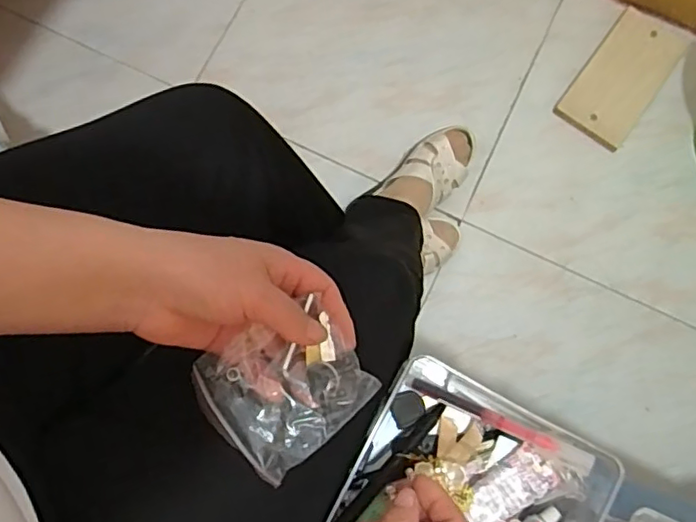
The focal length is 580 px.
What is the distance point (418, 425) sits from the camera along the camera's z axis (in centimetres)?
43.7

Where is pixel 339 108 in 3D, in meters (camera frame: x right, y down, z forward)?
(-0.015, -0.258, 0.994)

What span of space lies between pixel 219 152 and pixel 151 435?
0.228m

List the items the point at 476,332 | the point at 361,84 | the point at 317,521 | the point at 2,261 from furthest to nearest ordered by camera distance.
the point at 361,84 > the point at 476,332 > the point at 317,521 > the point at 2,261

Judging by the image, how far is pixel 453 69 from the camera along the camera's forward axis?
3.341 ft

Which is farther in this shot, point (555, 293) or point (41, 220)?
point (555, 293)

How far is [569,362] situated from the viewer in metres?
0.905

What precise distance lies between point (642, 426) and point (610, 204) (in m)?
0.354

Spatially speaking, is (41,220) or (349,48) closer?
(41,220)

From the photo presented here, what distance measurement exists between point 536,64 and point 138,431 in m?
0.918

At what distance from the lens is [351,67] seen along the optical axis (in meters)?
1.009

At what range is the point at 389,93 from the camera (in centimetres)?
100.1

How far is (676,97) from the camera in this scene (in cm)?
103.4

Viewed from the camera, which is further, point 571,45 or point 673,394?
point 571,45

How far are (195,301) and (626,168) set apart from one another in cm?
88.8

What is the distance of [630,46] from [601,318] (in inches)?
19.23

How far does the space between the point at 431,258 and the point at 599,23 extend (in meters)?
0.555

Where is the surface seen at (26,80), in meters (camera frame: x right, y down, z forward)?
(-0.536, -0.301, 0.975)

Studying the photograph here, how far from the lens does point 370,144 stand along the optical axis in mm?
984

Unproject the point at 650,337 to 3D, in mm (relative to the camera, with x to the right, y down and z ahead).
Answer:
(478, 121, 926)

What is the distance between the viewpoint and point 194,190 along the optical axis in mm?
474

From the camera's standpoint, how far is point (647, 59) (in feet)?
3.368

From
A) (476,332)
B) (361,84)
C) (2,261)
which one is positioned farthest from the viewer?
(361,84)
